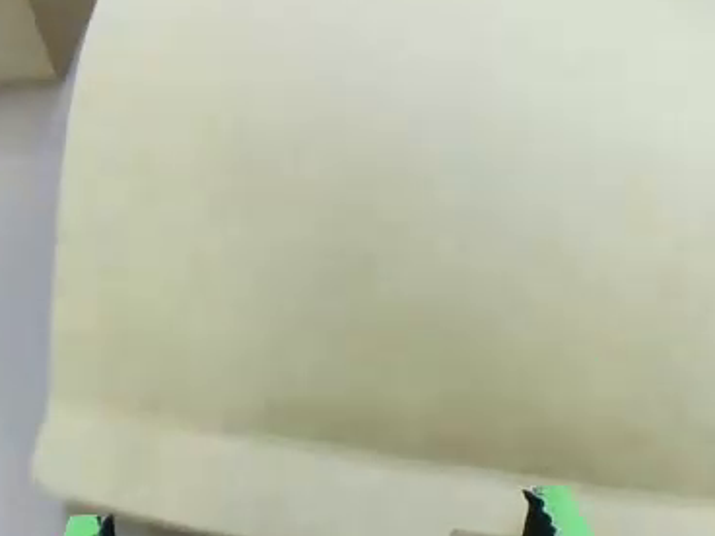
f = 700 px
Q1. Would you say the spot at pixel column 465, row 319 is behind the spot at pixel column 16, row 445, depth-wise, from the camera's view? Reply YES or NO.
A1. NO.

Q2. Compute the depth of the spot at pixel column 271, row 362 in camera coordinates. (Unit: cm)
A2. 15.2 centimetres.

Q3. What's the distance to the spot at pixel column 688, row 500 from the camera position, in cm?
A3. 14.4 centimetres.

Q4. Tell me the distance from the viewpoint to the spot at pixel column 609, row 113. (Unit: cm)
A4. 15.6 centimetres.

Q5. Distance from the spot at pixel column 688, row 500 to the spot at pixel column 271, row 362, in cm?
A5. 10.1 centimetres.

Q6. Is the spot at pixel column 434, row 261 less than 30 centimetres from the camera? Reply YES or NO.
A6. YES.

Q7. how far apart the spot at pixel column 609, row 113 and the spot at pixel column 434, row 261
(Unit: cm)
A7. 5.5 centimetres.

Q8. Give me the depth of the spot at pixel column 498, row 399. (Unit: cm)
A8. 14.8 centimetres.

